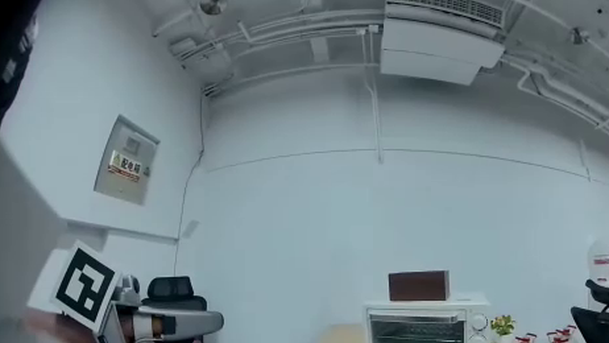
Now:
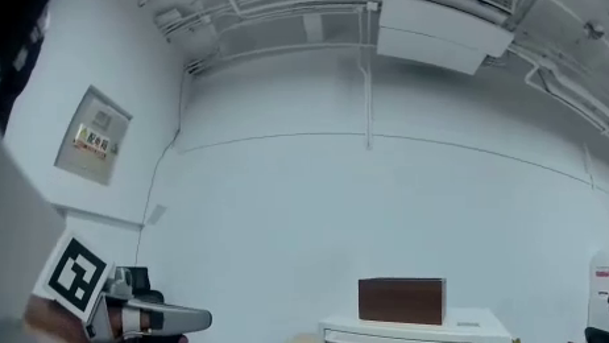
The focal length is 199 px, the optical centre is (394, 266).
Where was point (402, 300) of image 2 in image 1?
[418, 285]
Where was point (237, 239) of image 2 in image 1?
[270, 246]
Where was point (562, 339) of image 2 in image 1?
[561, 324]
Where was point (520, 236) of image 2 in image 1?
[517, 232]
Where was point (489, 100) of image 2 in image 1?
[486, 106]
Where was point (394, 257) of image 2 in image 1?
[407, 256]
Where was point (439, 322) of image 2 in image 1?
[443, 299]
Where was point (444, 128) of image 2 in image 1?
[446, 138]
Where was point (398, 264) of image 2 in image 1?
[411, 261]
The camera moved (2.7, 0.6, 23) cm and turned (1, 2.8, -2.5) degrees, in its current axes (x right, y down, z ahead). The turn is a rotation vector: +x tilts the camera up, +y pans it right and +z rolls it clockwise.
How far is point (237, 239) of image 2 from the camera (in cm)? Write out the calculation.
Same point in image 1: (270, 246)
Lens distortion: too large to triangulate
Estimated depth ≈ 115.5 cm
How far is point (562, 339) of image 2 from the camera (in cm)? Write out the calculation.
Same point in image 1: (561, 324)
Lens distortion: too large to triangulate
Estimated depth ≈ 150.1 cm
